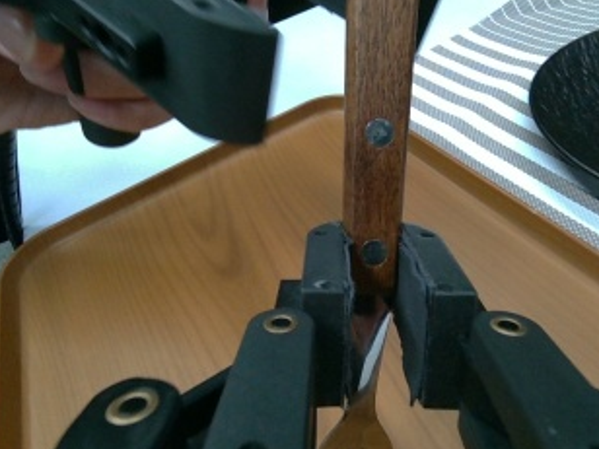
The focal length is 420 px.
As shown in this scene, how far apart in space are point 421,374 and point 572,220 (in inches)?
7.28

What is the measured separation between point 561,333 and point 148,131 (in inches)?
13.85

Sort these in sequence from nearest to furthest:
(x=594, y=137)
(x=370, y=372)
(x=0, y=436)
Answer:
(x=370, y=372), (x=0, y=436), (x=594, y=137)

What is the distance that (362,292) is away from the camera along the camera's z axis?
0.286 ft

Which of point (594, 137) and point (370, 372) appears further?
point (594, 137)

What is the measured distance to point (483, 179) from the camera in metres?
0.227

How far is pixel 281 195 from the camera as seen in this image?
27.6cm

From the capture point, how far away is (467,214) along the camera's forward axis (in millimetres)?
226

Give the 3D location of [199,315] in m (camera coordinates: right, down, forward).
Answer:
(-0.052, 0.048, 0.225)

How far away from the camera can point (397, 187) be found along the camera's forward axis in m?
0.079

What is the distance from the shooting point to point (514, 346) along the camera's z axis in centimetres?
6.0

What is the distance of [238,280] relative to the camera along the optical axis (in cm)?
23.5

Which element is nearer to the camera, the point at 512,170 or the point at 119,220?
the point at 512,170

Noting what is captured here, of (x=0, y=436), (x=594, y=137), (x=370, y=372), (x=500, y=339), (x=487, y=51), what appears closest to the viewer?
(x=500, y=339)

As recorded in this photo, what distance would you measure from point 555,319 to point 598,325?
0.016 meters

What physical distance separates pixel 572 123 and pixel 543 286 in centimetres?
11.4

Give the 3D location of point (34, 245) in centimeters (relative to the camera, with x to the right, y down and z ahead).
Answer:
(-17.3, 1.4, 28.7)

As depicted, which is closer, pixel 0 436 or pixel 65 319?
pixel 0 436

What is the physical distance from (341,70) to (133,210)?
0.216 meters

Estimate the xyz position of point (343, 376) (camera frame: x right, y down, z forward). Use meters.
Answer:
(0.008, 0.027, 0.074)

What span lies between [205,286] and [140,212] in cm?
9.3

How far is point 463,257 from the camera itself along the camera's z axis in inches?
8.19

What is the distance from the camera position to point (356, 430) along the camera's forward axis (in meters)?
0.096
